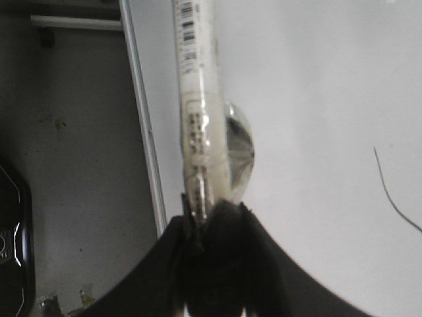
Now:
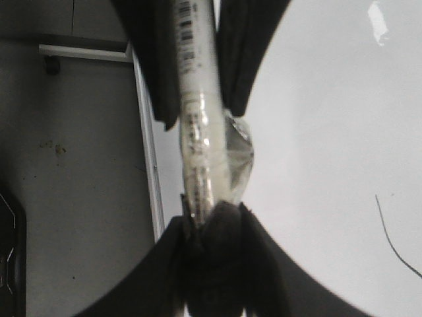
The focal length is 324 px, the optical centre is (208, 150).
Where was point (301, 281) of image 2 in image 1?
on the gripper
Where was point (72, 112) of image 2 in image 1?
[70, 86]
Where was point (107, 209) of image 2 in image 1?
[111, 182]
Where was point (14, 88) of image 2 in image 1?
[9, 63]
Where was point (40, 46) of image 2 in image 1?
[32, 17]
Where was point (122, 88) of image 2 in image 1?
[119, 60]
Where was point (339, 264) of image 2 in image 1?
[335, 219]
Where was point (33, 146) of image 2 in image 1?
[33, 121]
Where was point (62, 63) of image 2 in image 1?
[56, 35]
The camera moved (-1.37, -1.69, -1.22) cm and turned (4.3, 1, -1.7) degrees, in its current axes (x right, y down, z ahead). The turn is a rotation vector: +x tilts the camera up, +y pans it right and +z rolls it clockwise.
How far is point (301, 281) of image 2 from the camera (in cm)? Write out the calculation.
Match in image 1: it moves with the camera, so can't triangulate
Depth by eye ≈ 7.1 cm
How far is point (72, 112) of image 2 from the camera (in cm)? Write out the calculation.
Match in image 1: (70, 86)
Lens distortion: small
With the camera's turn undone = (70, 86) rotated by (-4.3, -1, 1.7) degrees = (67, 106)
Shift in y = 106 - 112 = -6 px, too small to triangulate
Depth by eye ≈ 108.8 cm
